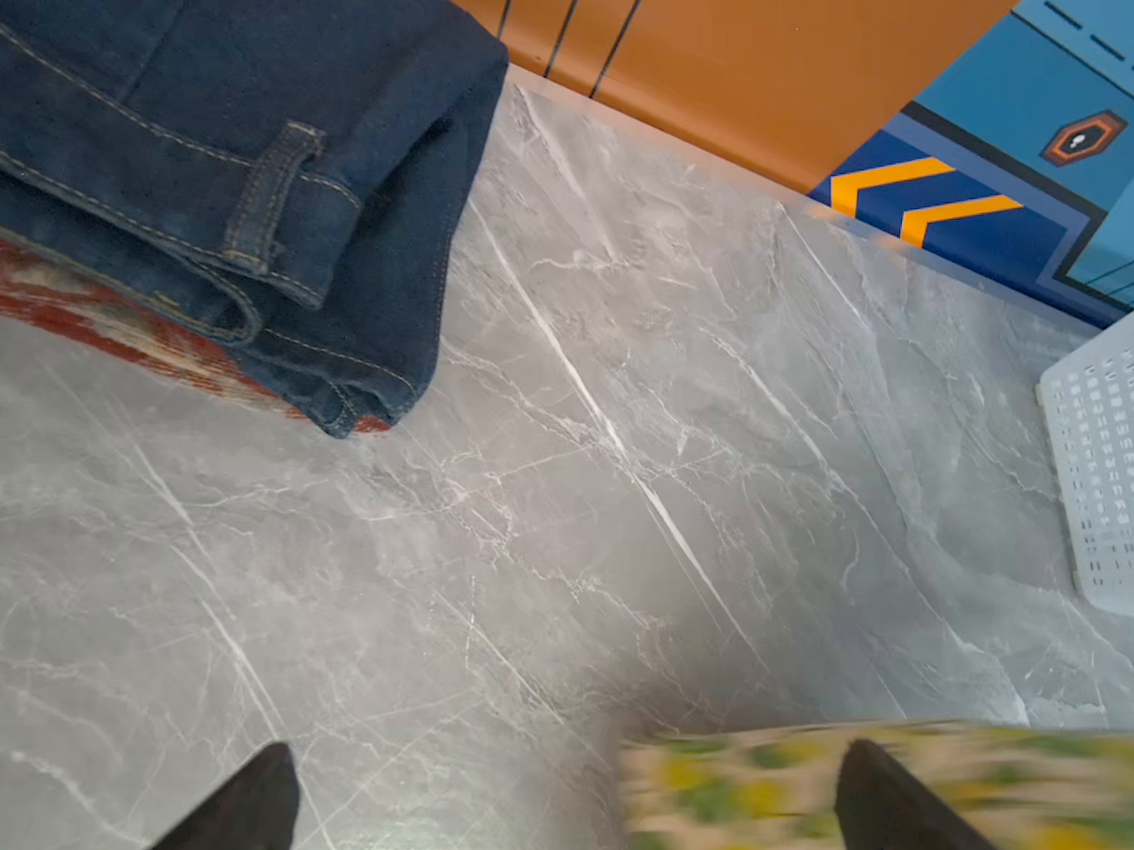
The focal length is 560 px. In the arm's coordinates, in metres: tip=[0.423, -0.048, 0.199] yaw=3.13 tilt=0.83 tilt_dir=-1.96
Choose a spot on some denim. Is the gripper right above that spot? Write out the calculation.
Denim: pixel (219, 136)
Going straight down, the gripper lands at: (417, 688)
Error right in the image ≈ -0.090 m
Error up in the image ≈ 0.171 m
Image right, in the arm's axes = (cos(yaw), sin(yaw)) = (cos(3.13), sin(3.13)) = (-1.000, 0.012)
Image up, in the arm's axes = (-sin(yaw), cos(yaw)) = (-0.012, -1.000)
Move = error right × image right + error up × image up = -0.090 × (-1.000, 0.012) + 0.171 × (-0.012, -1.000) = (0.088, -0.172) m
Goal = tip + move = (0.423, -0.048) + (0.088, -0.172) = (0.511, -0.220) m
Distance to move = √(0.088² + (-0.172)²) = 0.193 m
Lined up (within 0.02 m)? 0.193 ≥ 0.02, so no
